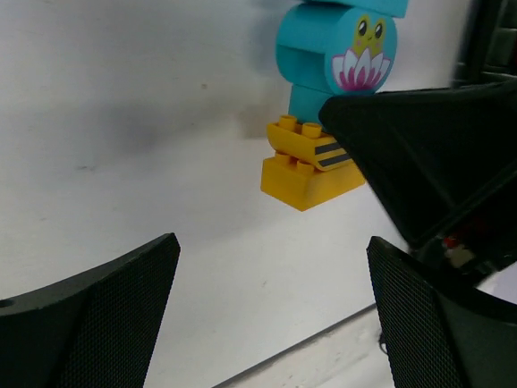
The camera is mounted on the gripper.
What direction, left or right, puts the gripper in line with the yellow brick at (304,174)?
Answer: right
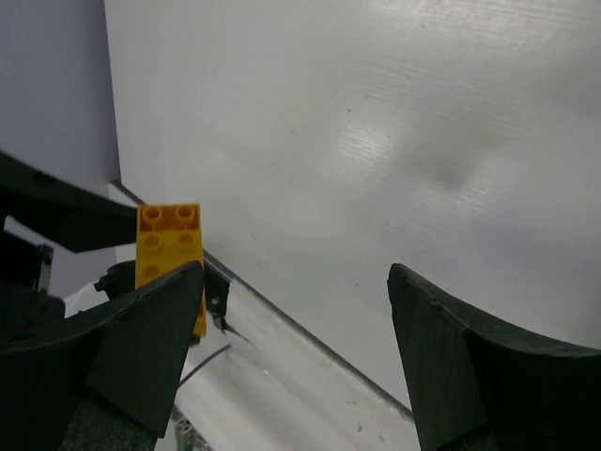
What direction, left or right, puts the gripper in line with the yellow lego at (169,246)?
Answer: left
